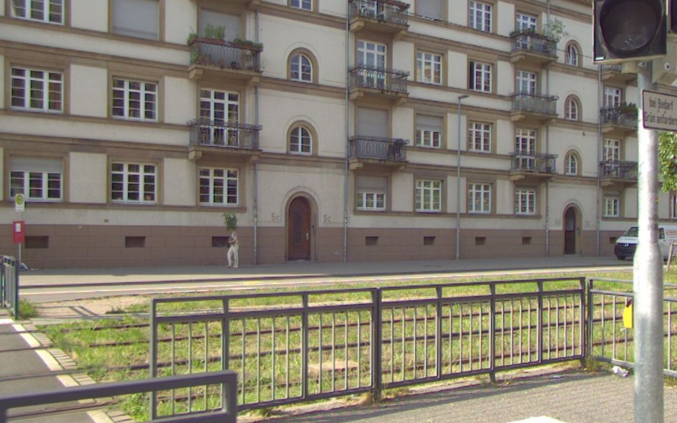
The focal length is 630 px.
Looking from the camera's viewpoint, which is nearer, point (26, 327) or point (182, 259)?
point (26, 327)

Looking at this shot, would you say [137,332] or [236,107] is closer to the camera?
[137,332]

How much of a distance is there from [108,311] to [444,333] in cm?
539

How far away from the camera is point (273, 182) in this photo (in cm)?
2759

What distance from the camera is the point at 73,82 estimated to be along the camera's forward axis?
904 inches

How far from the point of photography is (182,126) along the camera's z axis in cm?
2526

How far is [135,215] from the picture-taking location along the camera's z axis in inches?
952

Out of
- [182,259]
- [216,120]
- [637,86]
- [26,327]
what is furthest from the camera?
[216,120]

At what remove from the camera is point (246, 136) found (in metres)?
26.9

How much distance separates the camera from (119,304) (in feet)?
36.7

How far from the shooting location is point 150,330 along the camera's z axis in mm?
8792

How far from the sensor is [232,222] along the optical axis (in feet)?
81.4

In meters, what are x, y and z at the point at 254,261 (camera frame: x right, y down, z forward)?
(-3.32, 1.90, 24.46)

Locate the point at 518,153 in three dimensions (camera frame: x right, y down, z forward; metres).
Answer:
(9.88, -3.04, 35.31)

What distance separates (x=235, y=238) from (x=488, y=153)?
53.8 ft

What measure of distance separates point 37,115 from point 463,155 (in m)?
21.2

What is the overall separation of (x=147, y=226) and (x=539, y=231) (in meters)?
23.0

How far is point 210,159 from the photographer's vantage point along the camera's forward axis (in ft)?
85.5

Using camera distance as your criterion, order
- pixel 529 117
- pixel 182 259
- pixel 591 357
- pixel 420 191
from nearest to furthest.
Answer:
pixel 591 357 < pixel 182 259 < pixel 420 191 < pixel 529 117

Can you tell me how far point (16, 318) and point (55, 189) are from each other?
17933 millimetres

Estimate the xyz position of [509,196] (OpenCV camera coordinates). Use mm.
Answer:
(9491, -799, 35839)

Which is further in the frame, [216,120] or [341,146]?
[341,146]

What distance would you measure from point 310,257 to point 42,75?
497 inches
